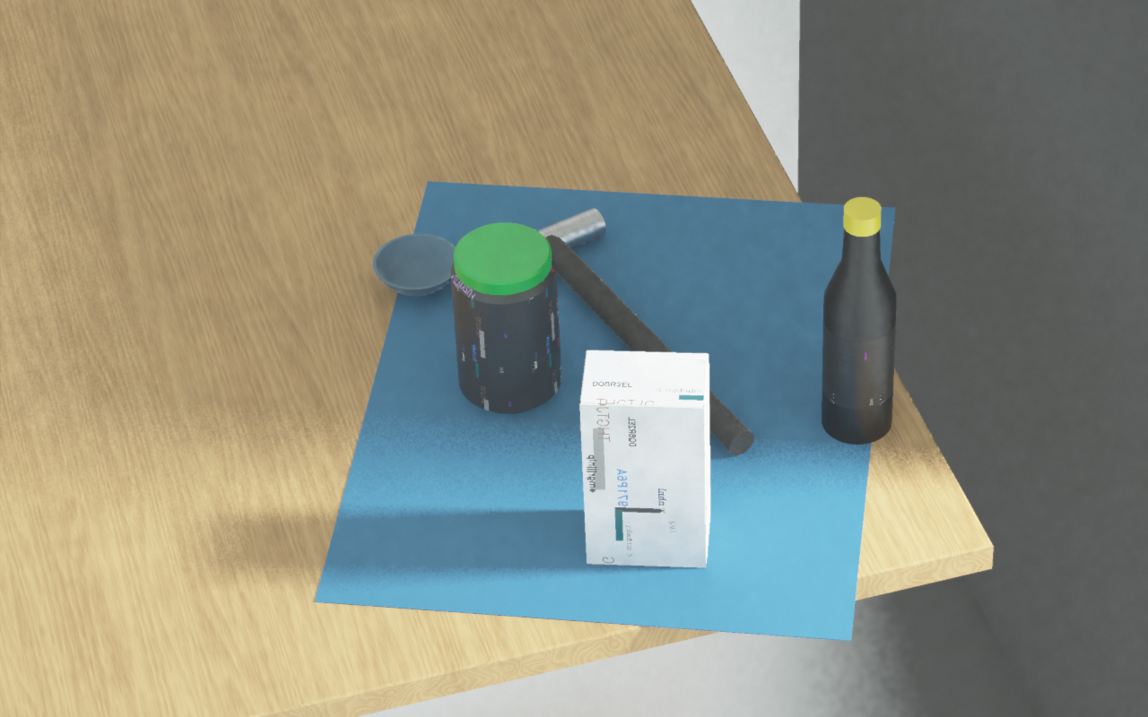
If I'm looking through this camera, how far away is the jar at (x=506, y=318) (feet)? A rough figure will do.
9 ft

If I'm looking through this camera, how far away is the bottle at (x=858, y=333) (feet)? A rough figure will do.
9 ft

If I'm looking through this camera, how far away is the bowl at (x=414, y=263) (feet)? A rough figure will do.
10 ft

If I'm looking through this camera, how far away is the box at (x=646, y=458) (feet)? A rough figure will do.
9 ft

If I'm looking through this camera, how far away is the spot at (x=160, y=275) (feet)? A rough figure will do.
10 ft

